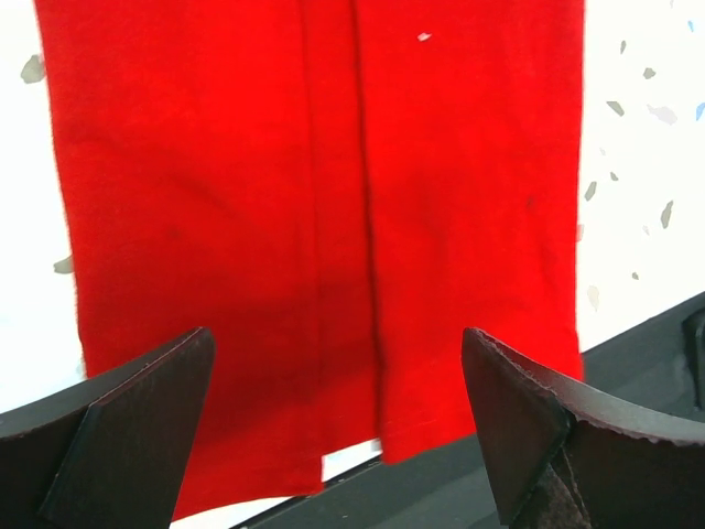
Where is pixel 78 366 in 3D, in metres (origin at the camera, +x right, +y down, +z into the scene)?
(-0.103, 0.036, 0.156)

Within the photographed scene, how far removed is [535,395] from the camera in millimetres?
89

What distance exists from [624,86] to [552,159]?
0.216 ft

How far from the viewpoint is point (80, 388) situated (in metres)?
0.093

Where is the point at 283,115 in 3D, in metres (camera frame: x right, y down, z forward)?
(-0.029, -0.059, 0.166)

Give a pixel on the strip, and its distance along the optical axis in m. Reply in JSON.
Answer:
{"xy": [331, 187], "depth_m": 0.178}

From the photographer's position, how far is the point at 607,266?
0.251 m

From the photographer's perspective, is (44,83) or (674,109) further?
(674,109)

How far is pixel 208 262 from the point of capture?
0.163 m

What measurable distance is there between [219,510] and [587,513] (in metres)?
0.164

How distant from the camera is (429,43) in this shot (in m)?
0.183

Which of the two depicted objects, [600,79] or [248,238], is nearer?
[248,238]

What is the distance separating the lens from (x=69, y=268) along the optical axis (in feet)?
0.492

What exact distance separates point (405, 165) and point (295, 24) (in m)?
0.070

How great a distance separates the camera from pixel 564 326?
24.2cm

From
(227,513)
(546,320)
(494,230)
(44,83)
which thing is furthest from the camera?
(546,320)

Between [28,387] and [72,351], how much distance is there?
0.018 meters

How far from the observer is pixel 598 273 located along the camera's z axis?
0.817 ft
